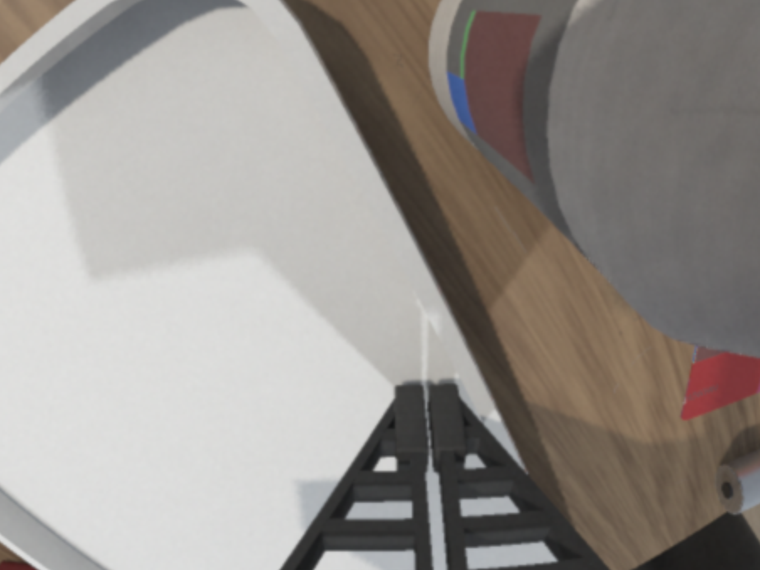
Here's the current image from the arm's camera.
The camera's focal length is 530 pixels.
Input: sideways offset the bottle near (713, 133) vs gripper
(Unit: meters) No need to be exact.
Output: 0.01 meters right.
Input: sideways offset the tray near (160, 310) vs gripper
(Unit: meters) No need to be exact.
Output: 0.06 meters left.
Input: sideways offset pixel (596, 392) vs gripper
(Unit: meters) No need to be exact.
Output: 0.05 meters right.
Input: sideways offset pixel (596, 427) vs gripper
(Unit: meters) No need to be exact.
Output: 0.05 meters right.
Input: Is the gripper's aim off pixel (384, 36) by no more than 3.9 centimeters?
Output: No.
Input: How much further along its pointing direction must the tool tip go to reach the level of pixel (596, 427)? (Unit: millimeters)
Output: ~10 millimeters.
